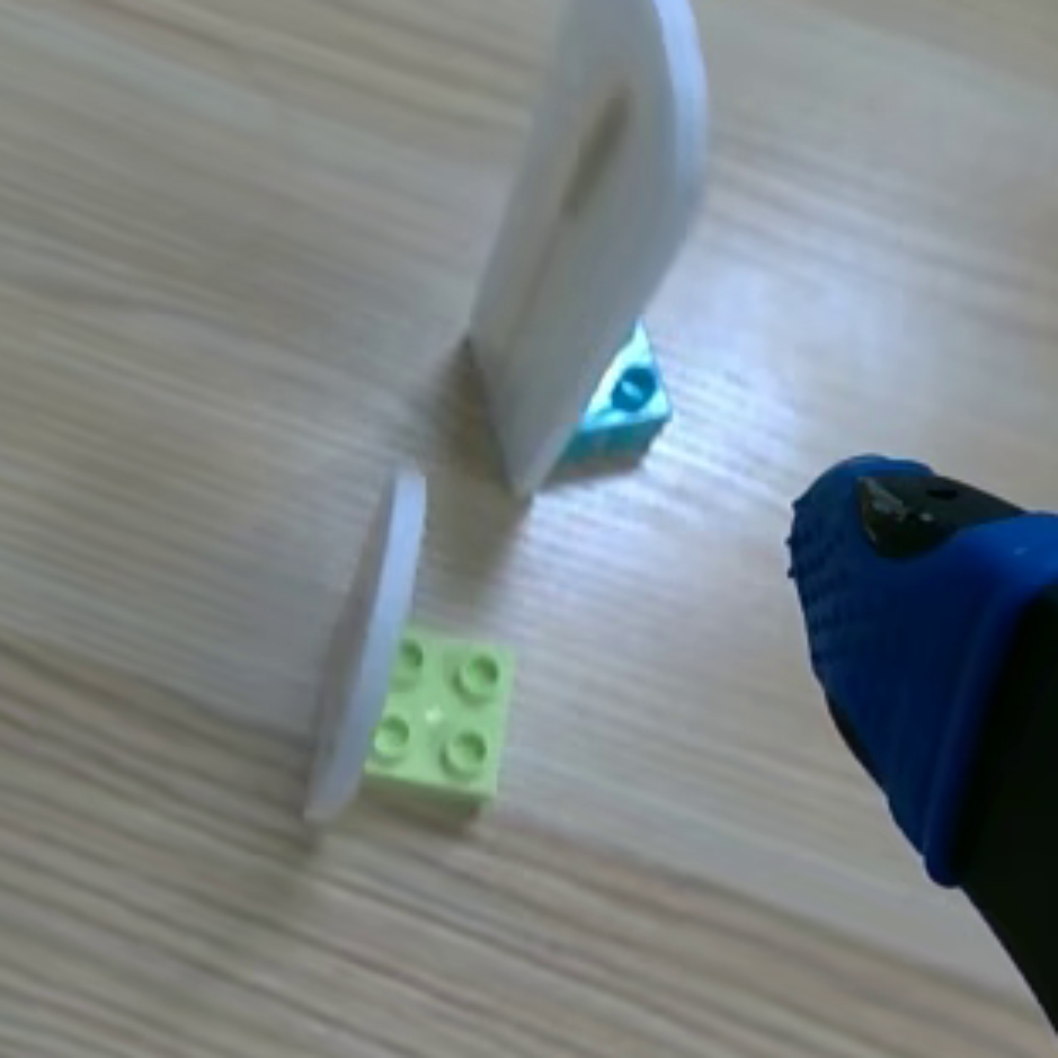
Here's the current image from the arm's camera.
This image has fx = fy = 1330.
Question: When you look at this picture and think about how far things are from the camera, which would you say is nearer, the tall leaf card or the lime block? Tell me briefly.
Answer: The tall leaf card.

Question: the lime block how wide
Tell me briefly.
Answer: 1.1 inches wide.

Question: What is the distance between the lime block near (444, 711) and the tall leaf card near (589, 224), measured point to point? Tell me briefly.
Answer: I get 4.5 inches.

